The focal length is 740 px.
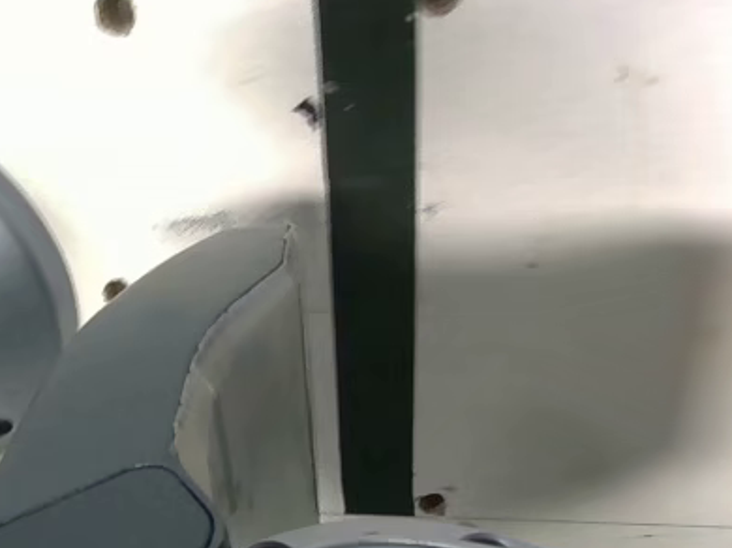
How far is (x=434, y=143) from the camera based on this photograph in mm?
158

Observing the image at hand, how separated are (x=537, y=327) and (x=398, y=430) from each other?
0.046m

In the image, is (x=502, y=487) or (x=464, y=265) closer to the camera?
(x=464, y=265)

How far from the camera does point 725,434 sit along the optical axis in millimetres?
193

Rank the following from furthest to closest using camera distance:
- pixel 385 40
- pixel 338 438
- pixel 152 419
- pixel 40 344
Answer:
pixel 338 438 > pixel 40 344 > pixel 385 40 > pixel 152 419

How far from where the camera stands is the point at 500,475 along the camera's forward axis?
0.201m

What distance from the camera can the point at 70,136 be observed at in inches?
6.20

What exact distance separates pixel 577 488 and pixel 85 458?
16.0 cm

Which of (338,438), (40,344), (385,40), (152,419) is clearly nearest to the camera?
(152,419)

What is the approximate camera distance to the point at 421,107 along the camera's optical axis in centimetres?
15.4

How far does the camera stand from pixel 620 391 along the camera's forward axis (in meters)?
0.187

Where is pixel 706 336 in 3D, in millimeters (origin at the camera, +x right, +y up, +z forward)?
(79, -15, 179)

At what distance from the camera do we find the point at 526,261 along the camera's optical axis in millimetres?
171

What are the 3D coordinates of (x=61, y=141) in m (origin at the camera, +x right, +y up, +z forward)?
(-0.068, 0.030, 0.158)

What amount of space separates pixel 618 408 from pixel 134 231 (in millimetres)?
127

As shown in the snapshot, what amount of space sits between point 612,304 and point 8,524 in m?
0.143

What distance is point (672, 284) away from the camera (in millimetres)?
173

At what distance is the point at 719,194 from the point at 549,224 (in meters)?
0.035

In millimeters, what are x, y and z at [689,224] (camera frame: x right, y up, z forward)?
(70, 11, 166)

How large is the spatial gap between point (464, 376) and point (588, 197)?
2.09 inches

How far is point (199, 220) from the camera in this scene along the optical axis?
6.56 inches

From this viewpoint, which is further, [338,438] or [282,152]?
[338,438]

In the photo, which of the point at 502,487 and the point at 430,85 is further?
the point at 502,487
